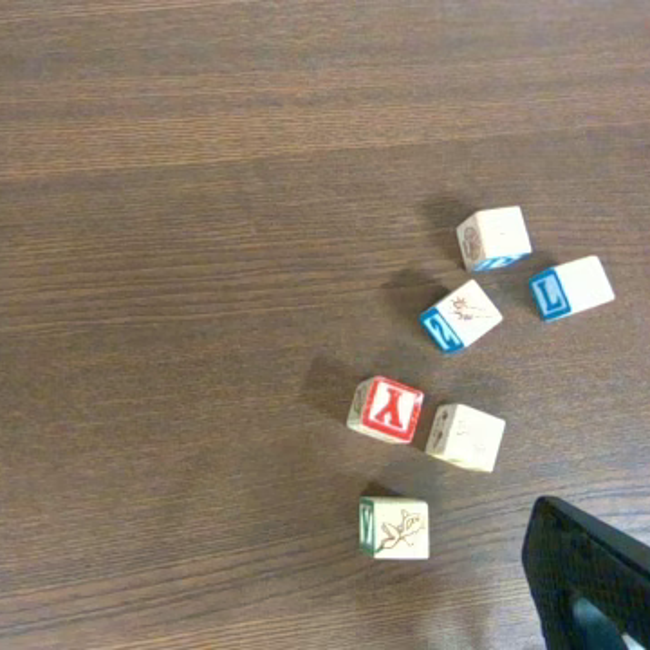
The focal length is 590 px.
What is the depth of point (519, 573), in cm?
34.8
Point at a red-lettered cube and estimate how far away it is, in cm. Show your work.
Position in the image: (387, 403)
Endpoints: (355, 400), (417, 419)
Size in pixels = √((417 − 355)² + (419 − 400)²) = 65 px
Physical size ≈ 3.6 cm
Depth = focal length × physical size / size in pixels = 590 × 3.6 / 65 = 32.7 cm
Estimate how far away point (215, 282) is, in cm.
37.2
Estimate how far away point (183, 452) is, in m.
0.348
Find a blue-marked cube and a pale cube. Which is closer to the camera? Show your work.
Blue-marked cube: pixel (571, 287), depth ≈ 35.6 cm
Pale cube: pixel (394, 517), depth ≈ 31.9 cm
Depths: 31.9 < 35.6
Closer: pale cube
